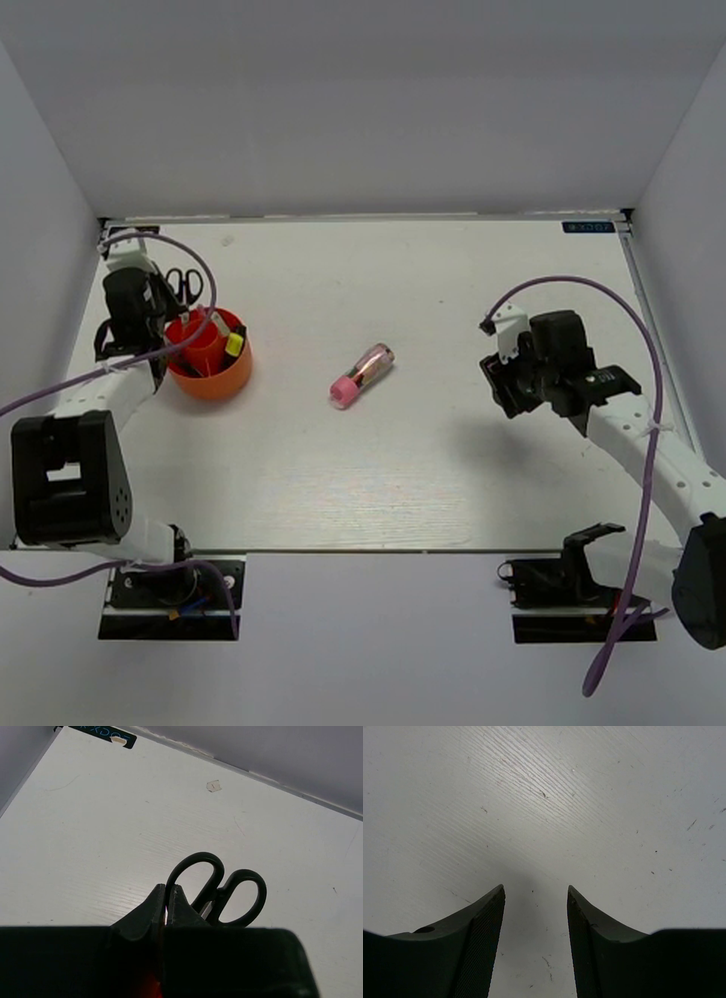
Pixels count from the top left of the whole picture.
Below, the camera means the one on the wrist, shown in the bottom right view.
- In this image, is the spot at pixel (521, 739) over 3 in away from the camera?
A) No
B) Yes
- B) Yes
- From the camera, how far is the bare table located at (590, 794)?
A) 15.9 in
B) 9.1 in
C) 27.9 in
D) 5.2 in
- B) 9.1 in
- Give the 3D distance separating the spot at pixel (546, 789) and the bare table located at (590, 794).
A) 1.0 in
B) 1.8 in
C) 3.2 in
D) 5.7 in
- B) 1.8 in
